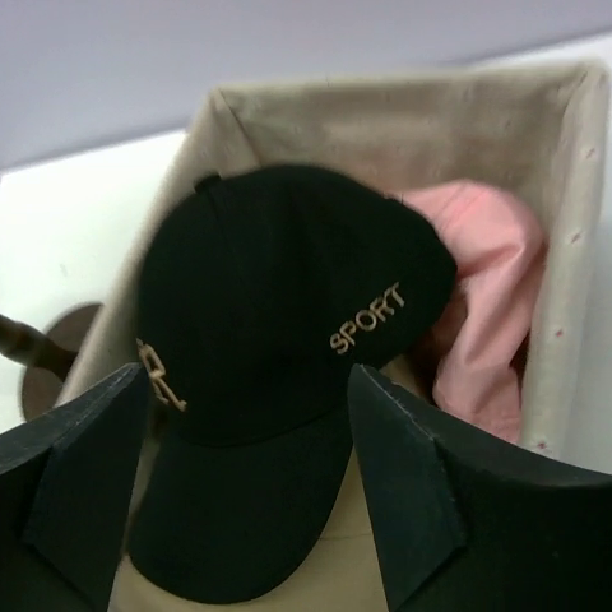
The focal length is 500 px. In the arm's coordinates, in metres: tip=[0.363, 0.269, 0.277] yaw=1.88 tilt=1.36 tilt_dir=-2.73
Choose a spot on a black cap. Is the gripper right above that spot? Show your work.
Black cap: pixel (290, 274)
Spot straight below the gripper: (399, 483)
Error right in the picture ≈ -0.009 m
Error up in the picture ≈ 0.071 m
Picture right, in the arm's axes = (cos(yaw), sin(yaw)) = (cos(1.88), sin(1.88)) = (-0.304, 0.953)
Picture up, in the arm's axes = (-sin(yaw), cos(yaw)) = (-0.953, -0.304)
Move = error right × picture right + error up × picture up = -0.009 × (-0.304, 0.953) + 0.071 × (-0.953, -0.304) = (-0.065, -0.030) m
New position = tip + move = (0.363, 0.269) + (-0.065, -0.030) = (0.298, 0.239) m
Length of the move = √((-0.065)² + (-0.030)²) = 0.072 m
Lined up (within 0.02 m)? 0.072 ≥ 0.02, so no
